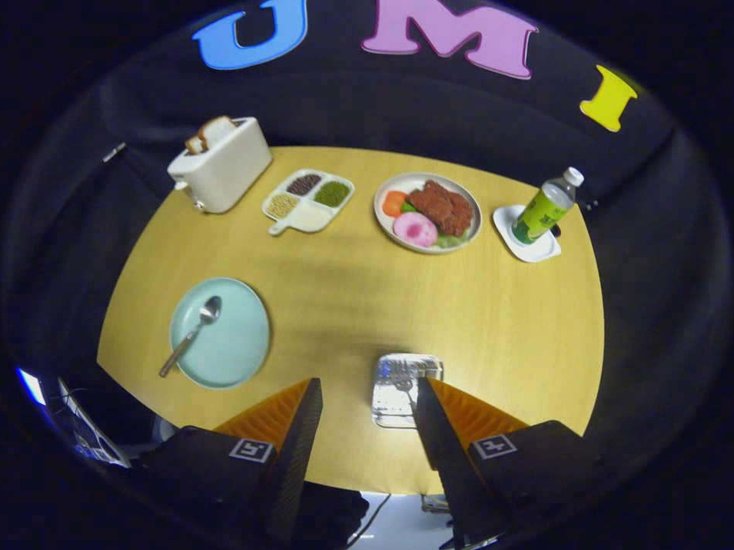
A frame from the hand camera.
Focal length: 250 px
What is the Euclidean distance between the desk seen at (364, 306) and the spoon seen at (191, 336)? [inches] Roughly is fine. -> distance from the desk seen at (364, 306) to the spoon seen at (191, 336) is roughly 12 in
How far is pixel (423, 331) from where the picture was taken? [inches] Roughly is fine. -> The z-distance from the camera to pixel (423, 331) is 14 in.
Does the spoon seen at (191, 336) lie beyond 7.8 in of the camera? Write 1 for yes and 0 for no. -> 1
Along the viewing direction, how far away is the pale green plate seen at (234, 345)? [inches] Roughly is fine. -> The pale green plate seen at (234, 345) sits 14 in from the camera.
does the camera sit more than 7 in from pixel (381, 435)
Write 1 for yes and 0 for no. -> 1
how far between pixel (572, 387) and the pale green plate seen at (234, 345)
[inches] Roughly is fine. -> The straight-line distance between pixel (572, 387) and the pale green plate seen at (234, 345) is 24 in.
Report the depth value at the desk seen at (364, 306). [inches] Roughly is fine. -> Relative to the camera, the desk seen at (364, 306) sits at a depth of 15 in.
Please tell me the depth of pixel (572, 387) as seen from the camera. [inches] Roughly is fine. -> Relative to the camera, pixel (572, 387) sits at a depth of 12 in.
